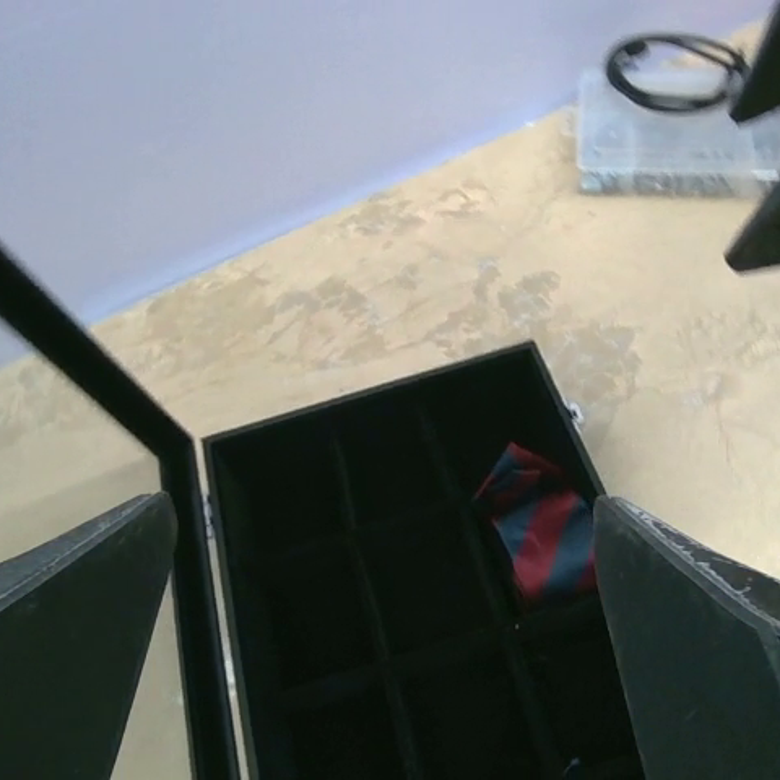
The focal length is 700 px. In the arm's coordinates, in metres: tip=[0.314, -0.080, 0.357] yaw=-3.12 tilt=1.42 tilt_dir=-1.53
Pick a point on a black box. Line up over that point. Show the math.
Black box: pixel (413, 681)
Going straight down, the gripper lands at: (468, 728)
Error right in the picture ≈ -0.030 m
Error up in the picture ≈ 0.025 m
Picture right, in the arm's axes = (cos(yaw), sin(yaw)) = (cos(-3.12), sin(-3.12)) = (-1.000, -0.022)
Picture up, in the arm's axes = (-sin(yaw), cos(yaw)) = (0.022, -1.000)
Move = error right × picture right + error up × picture up = -0.030 × (-1.000, -0.022) + 0.025 × (0.022, -1.000) = (0.031, -0.024) m
New position = tip + move = (0.314, -0.080) + (0.031, -0.024) = (0.345, -0.104) m
Length of the move = √(0.031² + (-0.024)²) = 0.039 m
Lined up already (within 0.02 m)? 0.039 ≥ 0.02, so no
